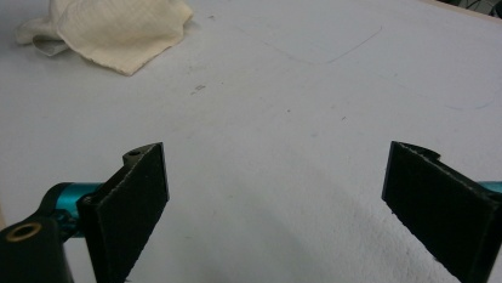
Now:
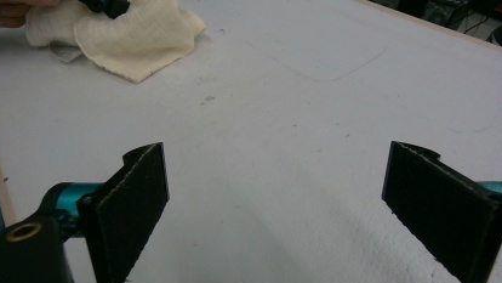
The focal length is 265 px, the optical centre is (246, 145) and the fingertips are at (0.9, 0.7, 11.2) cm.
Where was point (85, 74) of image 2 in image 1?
[71, 69]
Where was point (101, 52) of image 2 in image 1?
[87, 43]
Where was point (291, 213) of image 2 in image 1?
[287, 200]
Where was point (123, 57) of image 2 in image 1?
[110, 47]
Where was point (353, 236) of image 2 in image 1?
[351, 221]
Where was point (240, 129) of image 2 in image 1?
[232, 117]
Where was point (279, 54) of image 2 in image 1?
[271, 38]
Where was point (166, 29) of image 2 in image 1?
[155, 13]
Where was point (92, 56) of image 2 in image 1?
[79, 48]
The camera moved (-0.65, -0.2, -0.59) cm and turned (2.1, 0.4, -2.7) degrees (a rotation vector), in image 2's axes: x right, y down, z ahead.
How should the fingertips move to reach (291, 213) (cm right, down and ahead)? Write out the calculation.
Same point in image 1: (287, 200)
Lens distortion: small
Without the rotation = (287, 200) rotated by (-2.1, -0.4, 2.7) degrees = (283, 212)
Shift in x = 283 - 291 = -8 px, too small to triangulate
Depth ≈ 16.8 cm
Right of the camera = (x - centre x) * depth / focal length = (291 - 246) * 16.8 / 265 = 2.9 cm
Down from the camera = (y - centre y) * depth / focal length = (213 - 145) * 16.8 / 265 = 4.3 cm
Offset = (right, down, depth) - fingertips = (2.9, 4.3, 16.8) - (0.9, 0.7, 11.2) = (2.0, 3.6, 5.6) cm
Between the fingers? no
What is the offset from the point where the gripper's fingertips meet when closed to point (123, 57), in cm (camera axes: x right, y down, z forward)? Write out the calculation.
Same point in image 1: (110, 47)
Lens distortion: small
Without the rotation = (110, 47) rotated by (-2.1, -0.4, 2.7) degrees = (114, 51)
Shift in x = 114 - 123 = -9 px, too small to triangulate
Depth ≈ 28.2 cm
Right of the camera ≈ -13.3 cm
Down from the camera ≈ -9.4 cm
Offset = (right, down, depth) - fingertips = (-13.3, -9.4, 28.2) - (0.9, 0.7, 11.2) = (-14.2, -10.1, 17.0) cm
Between the fingers? no
